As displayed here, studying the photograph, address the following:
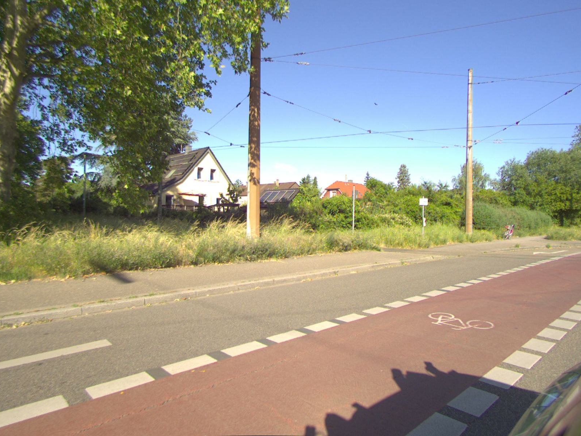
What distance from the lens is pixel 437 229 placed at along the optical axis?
21906mm

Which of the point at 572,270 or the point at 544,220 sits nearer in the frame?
the point at 572,270

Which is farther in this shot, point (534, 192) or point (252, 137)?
point (534, 192)

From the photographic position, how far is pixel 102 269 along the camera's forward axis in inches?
305

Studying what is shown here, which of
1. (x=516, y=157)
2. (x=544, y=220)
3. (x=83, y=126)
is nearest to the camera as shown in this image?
(x=83, y=126)

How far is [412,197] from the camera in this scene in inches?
1120

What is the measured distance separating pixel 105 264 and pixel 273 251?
495cm

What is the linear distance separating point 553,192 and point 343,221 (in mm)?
37325

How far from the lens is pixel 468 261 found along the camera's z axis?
1266cm

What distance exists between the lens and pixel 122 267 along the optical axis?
811 cm

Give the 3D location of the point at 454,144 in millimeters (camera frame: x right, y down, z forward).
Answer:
(10289, -4475, 23482)

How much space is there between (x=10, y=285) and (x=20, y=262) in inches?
36.0

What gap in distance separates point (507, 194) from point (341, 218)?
1403 inches

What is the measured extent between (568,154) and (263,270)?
54164 millimetres

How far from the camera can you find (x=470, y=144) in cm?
2344

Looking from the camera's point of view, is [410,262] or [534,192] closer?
[410,262]

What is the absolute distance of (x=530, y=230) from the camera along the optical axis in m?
30.8

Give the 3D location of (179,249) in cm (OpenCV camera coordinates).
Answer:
(-289, 79, 916)

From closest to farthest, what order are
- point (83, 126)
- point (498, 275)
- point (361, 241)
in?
point (498, 275), point (361, 241), point (83, 126)

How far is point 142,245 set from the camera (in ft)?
28.3

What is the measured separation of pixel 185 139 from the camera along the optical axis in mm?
45959

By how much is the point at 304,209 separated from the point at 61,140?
13436 mm

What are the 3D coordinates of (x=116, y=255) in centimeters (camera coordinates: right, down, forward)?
(-385, 79, 773)
